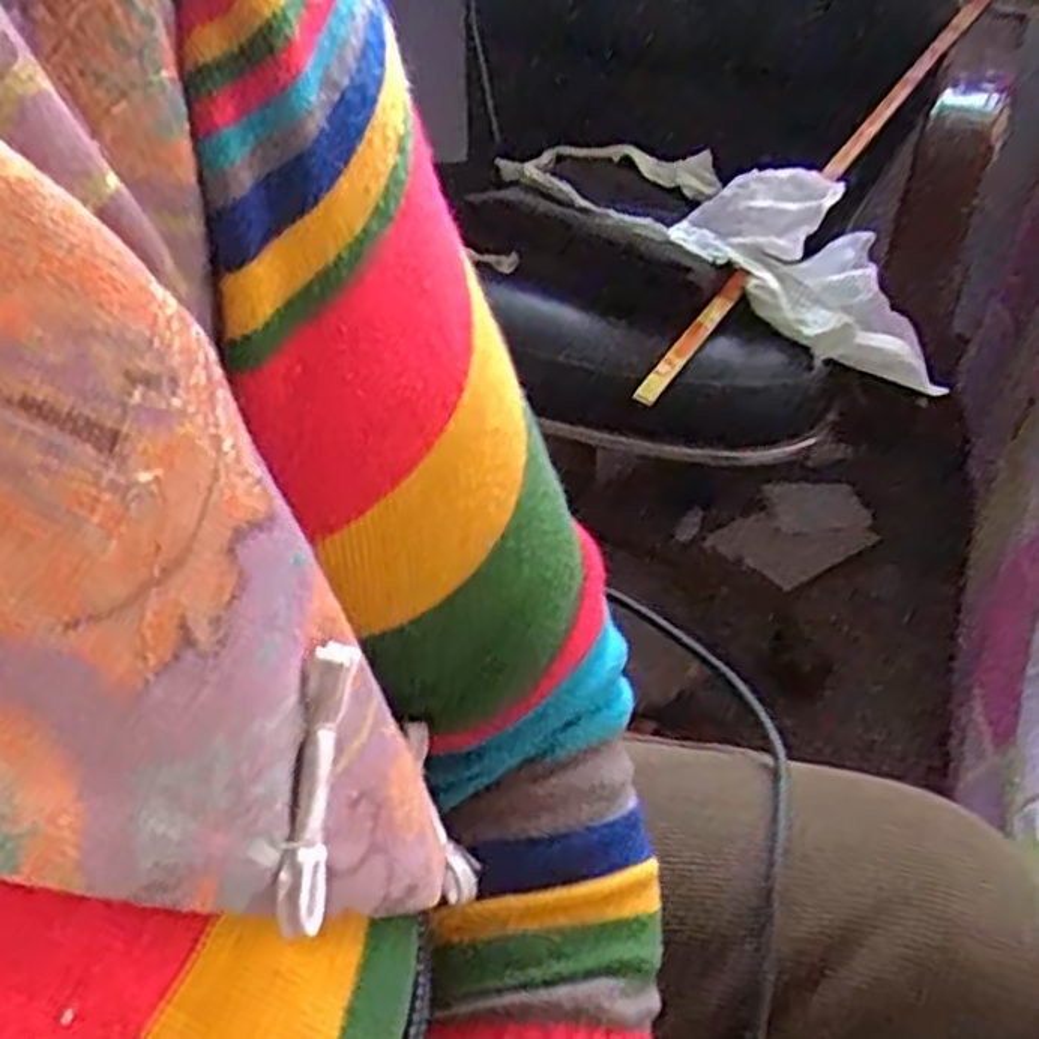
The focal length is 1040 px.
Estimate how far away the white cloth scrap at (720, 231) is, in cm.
73.5
